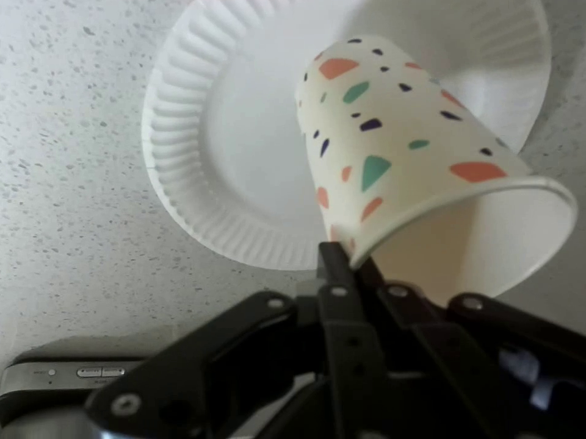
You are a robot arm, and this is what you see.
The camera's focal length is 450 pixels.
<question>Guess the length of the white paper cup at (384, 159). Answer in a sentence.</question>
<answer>In real life, the white paper cup at (384, 159) is about 12.9 cm long.</answer>
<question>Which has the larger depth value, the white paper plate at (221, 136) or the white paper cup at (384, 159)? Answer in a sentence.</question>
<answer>Ranking the white paper plate at (221, 136) and the white paper cup at (384, 159) by depth, the farther comes out as the white paper plate.</answer>
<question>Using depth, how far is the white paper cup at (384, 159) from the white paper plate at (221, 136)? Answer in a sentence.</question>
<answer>The distance from the white paper cup at (384, 159) to the white paper plate at (221, 136) is 12.2 cm.</answer>
